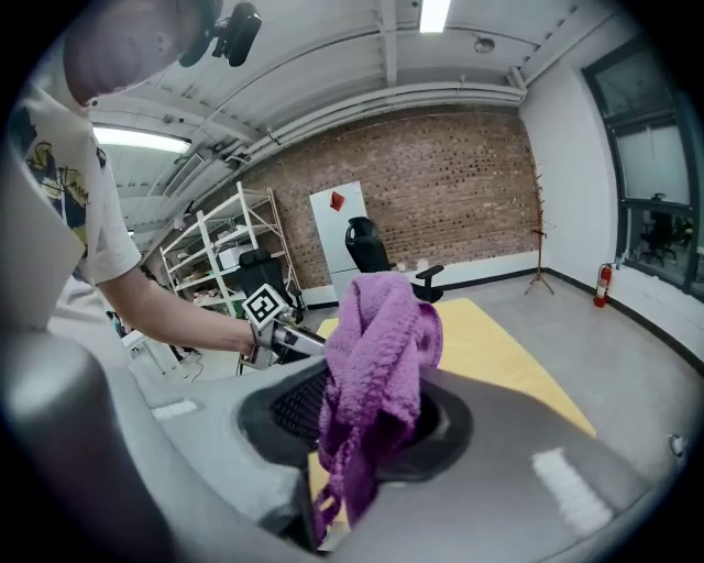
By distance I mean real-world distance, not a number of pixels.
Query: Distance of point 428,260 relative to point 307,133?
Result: It's about 2.2 meters.
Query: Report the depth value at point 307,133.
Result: Approximately 1.6 meters.
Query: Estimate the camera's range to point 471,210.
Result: 1.7 meters.
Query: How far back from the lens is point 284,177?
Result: The camera is 2.0 meters from point 284,177.
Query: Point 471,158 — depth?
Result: That's 1.5 meters.
